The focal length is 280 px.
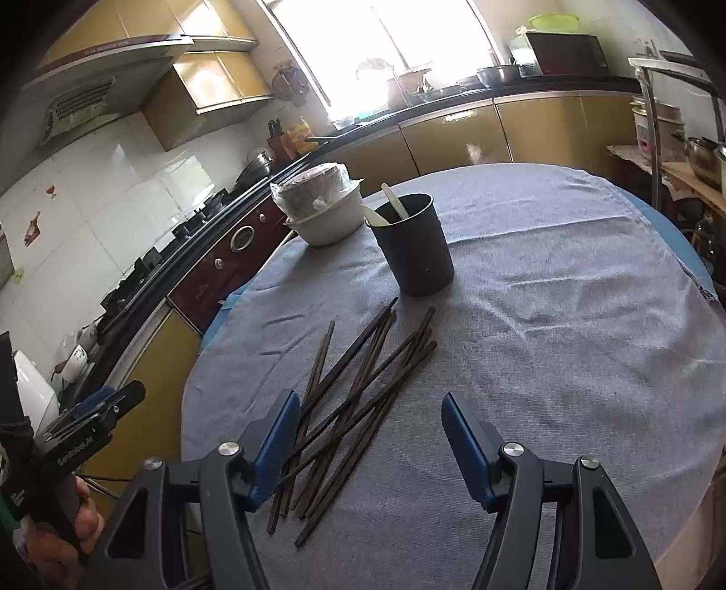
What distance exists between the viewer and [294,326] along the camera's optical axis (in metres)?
0.407

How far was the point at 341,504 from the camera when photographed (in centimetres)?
19.1

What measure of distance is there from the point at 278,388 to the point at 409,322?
0.579 ft

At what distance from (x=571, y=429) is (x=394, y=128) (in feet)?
3.925

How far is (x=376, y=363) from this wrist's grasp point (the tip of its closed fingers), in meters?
0.159

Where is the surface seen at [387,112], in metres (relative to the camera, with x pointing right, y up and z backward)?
(0.116, 1.222, -1.309)

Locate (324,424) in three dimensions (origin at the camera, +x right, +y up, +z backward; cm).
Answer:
(-4.2, -10.0, -25.3)

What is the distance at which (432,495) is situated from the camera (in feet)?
0.560

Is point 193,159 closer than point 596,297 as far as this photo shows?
No

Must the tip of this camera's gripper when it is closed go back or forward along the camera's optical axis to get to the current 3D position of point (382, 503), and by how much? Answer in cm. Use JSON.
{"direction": "forward", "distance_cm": 5.2}

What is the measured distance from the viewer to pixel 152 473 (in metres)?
0.054

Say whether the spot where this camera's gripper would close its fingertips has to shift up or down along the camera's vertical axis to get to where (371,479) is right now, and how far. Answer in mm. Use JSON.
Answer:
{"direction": "down", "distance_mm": 92}

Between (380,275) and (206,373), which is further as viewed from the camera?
(206,373)

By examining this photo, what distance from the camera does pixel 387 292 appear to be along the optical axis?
0.364 metres

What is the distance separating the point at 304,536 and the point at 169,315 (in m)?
0.523

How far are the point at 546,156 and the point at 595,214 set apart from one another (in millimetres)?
915

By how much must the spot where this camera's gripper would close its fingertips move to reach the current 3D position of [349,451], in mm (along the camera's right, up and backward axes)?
(-17, -78, -94)

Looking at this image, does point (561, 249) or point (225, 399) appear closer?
point (561, 249)

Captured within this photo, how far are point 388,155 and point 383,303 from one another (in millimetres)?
984

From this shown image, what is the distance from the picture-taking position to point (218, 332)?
1.698 ft

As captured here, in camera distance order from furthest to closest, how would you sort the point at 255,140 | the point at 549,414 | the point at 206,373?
the point at 255,140 → the point at 206,373 → the point at 549,414

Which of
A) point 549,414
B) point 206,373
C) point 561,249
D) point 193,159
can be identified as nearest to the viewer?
point 549,414

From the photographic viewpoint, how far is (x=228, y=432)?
30.6 cm

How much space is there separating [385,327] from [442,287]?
8.4cm

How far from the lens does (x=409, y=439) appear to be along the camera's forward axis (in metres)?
0.213

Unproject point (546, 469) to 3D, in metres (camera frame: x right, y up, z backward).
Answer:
(0.057, -0.048, -0.066)

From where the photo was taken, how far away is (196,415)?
0.360 metres
